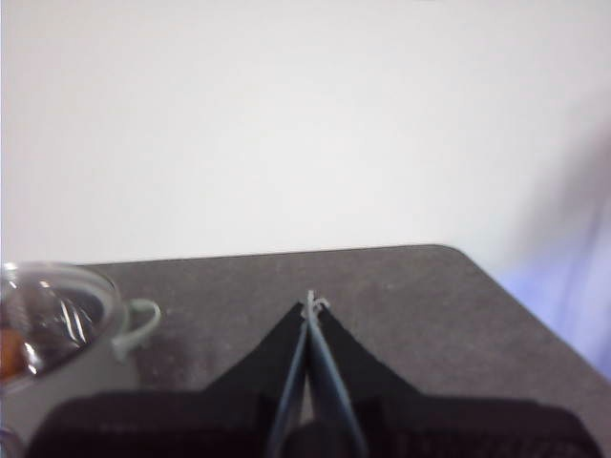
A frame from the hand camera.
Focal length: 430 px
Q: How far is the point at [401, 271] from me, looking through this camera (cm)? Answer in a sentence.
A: The camera is 78.9 cm from the point at [401, 271].
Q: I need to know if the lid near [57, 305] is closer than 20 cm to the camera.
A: no
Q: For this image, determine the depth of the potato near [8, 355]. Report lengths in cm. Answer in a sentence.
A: The camera is 40.0 cm from the potato near [8, 355].
